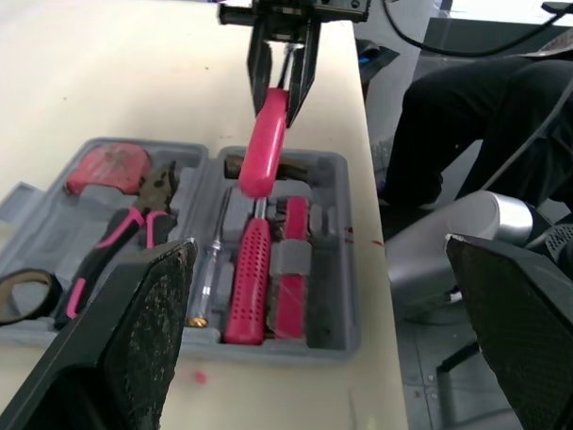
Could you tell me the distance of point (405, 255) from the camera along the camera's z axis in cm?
45.0

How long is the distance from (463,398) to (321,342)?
2.756ft

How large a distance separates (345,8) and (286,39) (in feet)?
0.142

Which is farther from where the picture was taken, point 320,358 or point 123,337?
point 320,358

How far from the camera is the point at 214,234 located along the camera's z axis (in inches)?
10.66

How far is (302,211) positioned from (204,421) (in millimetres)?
154

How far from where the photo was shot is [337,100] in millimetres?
444

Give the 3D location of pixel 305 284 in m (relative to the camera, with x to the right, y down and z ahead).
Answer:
(0.013, 0.046, 0.245)

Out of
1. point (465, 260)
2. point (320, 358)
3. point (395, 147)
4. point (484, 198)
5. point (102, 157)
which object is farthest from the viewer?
point (395, 147)

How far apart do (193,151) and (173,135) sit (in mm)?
54

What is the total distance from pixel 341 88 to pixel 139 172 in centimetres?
27.5

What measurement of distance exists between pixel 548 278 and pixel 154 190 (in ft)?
0.920

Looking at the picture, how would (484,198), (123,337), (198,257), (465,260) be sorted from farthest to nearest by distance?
(484,198)
(198,257)
(465,260)
(123,337)

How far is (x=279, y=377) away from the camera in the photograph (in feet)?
0.705

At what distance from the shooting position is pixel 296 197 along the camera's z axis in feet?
0.978

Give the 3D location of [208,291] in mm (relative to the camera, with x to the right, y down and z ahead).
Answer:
(-51, 50, 242)

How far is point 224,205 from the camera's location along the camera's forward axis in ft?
0.964

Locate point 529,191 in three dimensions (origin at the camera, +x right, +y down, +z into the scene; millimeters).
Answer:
(467, -44, 704)

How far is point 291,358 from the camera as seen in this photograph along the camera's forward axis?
8.33 inches

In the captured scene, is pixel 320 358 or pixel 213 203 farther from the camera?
pixel 213 203

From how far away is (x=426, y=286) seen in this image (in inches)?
17.13

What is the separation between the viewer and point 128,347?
6.2 centimetres
